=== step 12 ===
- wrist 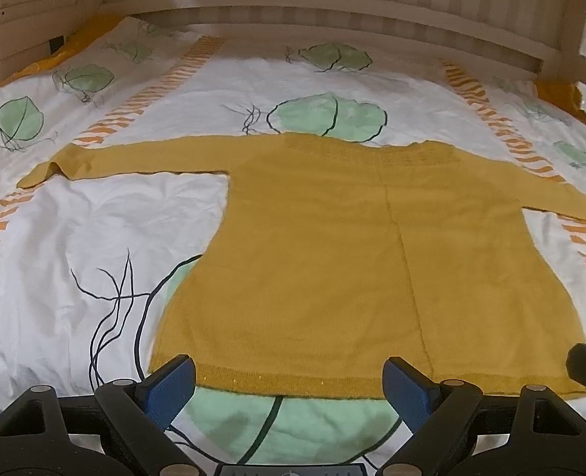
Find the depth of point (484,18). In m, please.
About 1.131 m
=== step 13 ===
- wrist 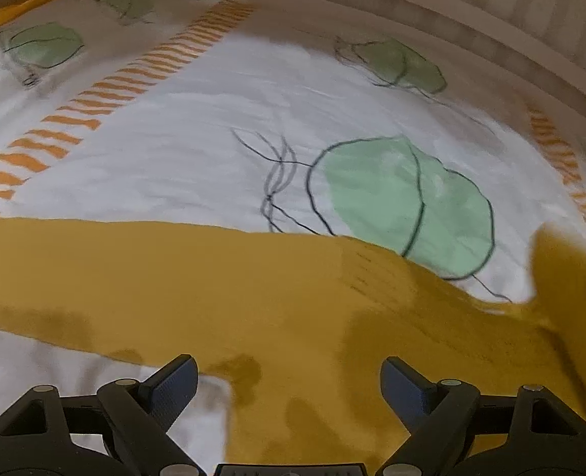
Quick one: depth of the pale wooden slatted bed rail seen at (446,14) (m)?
About 0.840 m
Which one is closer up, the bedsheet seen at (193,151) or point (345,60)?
The bedsheet seen at (193,151)
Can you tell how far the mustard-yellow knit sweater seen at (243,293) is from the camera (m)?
About 0.270 m
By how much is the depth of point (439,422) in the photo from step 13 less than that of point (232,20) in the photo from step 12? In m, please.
1.162 m
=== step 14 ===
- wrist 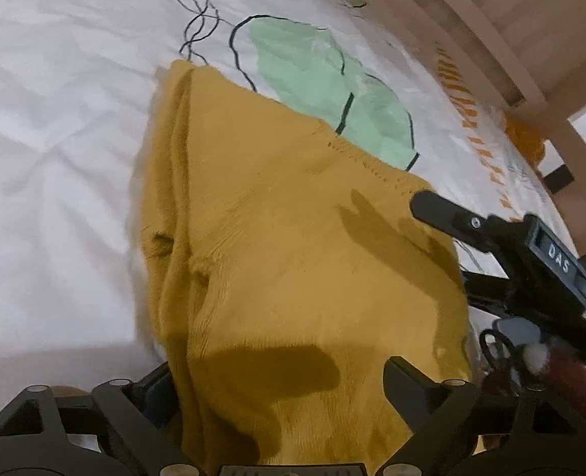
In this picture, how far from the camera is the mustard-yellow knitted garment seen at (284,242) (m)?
About 0.168 m
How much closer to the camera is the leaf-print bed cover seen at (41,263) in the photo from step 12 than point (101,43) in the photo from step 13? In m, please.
0.228 m
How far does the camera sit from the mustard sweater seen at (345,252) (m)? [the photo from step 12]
About 0.368 m
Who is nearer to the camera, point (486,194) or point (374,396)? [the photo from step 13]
Point (374,396)
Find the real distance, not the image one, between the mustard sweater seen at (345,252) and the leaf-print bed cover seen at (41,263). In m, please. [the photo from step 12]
About 0.310 m
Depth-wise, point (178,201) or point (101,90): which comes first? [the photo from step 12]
Point (178,201)
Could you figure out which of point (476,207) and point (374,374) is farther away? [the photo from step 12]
Point (476,207)
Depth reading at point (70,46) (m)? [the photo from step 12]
About 0.956 m
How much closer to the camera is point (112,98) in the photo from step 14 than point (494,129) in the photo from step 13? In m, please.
0.503 m
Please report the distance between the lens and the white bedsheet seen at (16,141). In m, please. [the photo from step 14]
About 0.127 m
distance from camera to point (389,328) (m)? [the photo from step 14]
About 0.172 m
